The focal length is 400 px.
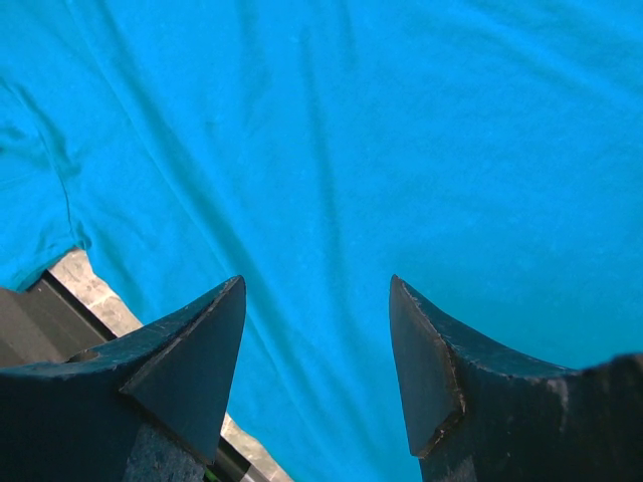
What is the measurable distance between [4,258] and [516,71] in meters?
0.383

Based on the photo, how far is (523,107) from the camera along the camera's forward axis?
0.741 ft

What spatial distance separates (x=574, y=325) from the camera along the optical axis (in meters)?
0.230

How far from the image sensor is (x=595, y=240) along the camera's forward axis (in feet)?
0.736

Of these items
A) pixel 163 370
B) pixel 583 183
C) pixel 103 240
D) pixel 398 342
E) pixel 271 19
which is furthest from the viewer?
pixel 103 240

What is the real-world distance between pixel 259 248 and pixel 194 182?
0.064m

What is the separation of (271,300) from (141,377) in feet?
0.647

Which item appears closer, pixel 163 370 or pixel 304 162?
pixel 163 370

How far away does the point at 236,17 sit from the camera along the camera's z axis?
0.834 feet

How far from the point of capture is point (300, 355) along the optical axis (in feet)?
0.865

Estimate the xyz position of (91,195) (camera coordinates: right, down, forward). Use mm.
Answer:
(-174, -32, 287)

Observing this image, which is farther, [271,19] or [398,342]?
[271,19]

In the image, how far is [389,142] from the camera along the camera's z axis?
0.242 m

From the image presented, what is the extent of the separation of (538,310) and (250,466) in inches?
8.73

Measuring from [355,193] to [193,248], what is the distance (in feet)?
0.391

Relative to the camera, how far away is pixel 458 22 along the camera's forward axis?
0.749ft

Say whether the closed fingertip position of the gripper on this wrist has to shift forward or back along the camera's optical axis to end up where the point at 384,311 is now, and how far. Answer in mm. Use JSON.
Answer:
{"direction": "forward", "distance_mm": 103}

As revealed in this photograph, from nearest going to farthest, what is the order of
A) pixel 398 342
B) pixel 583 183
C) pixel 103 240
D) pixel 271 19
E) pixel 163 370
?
pixel 163 370
pixel 398 342
pixel 583 183
pixel 271 19
pixel 103 240

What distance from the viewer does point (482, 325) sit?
0.790 ft

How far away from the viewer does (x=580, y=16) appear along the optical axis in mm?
216

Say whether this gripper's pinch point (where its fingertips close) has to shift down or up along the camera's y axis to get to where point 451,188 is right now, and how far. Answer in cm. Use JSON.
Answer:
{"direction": "up", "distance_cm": 4.9}

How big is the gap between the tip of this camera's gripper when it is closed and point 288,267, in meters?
0.115

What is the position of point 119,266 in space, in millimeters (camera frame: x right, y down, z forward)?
(-154, 20, 287)

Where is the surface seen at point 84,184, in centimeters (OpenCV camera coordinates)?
(-18.0, -4.0, 28.8)

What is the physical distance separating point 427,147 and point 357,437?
0.630ft

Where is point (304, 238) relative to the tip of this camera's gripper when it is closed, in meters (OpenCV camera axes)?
(-0.011, -0.019, 0.109)

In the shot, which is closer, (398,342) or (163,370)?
(163,370)
